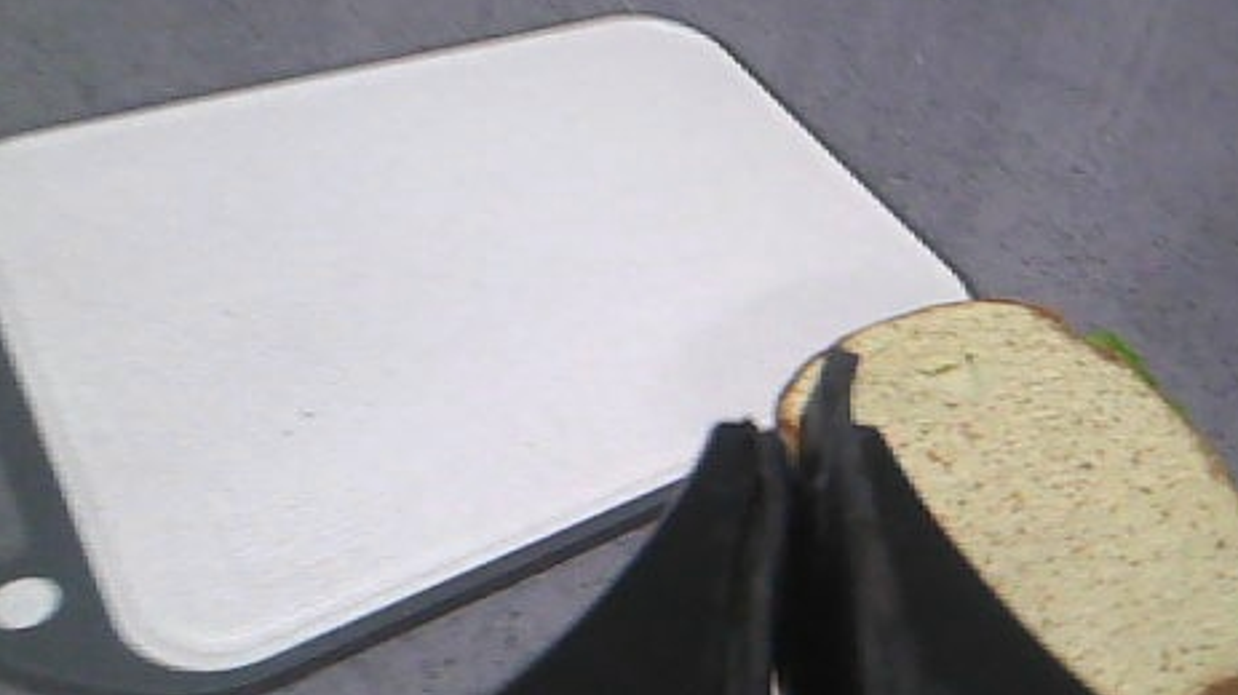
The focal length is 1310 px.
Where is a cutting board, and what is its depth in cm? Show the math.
Location: (364, 338)
Edge pixels: (26, 436), (930, 252)
Size in the image = sqrt((930 - 26)^2 + (436 - 252)^2) = 923 px
Physical size ≈ 30.6 cm
Depth = focal length * physical size / size in the image = 1310 * 30.6 / 923 = 43.4 cm
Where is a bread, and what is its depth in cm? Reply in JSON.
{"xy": [1078, 490], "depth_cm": 35.7}
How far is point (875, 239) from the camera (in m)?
0.513
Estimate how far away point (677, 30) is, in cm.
60.3
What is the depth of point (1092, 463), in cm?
36.4
